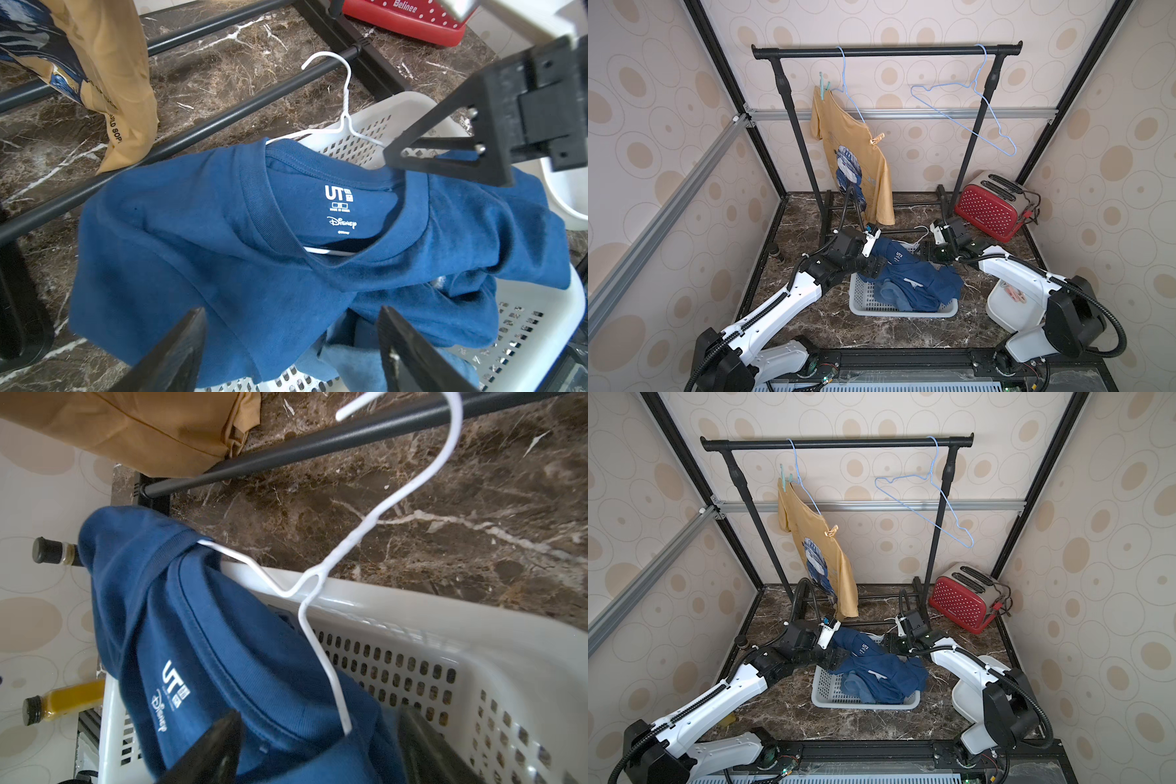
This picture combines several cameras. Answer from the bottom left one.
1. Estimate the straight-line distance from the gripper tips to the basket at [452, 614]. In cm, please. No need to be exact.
7 cm.
